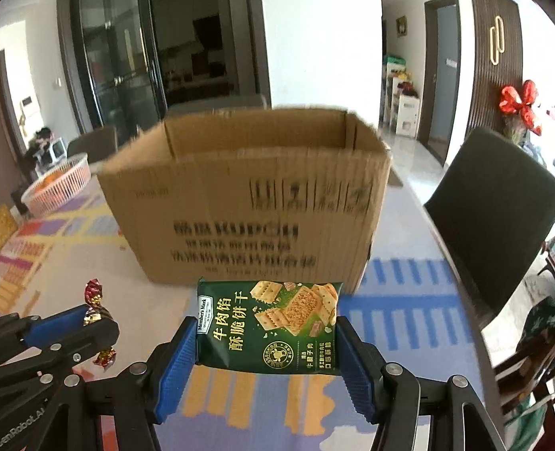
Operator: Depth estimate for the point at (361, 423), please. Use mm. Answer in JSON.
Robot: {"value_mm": 135}
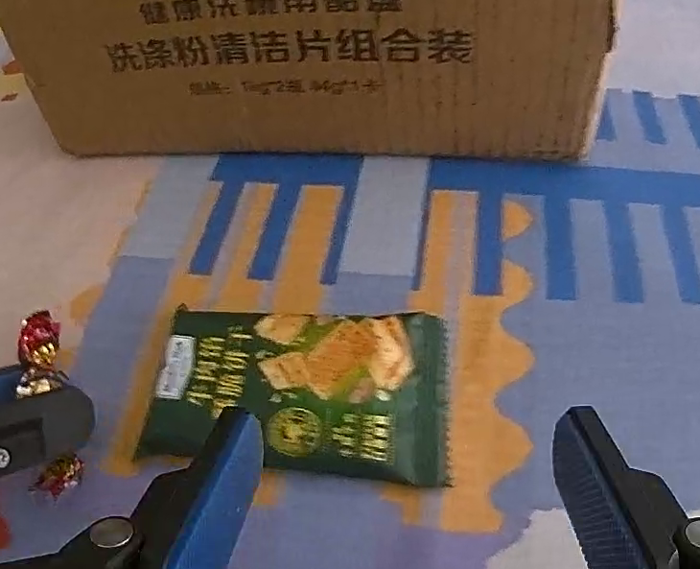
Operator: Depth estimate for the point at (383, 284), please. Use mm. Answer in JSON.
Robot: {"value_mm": 190}
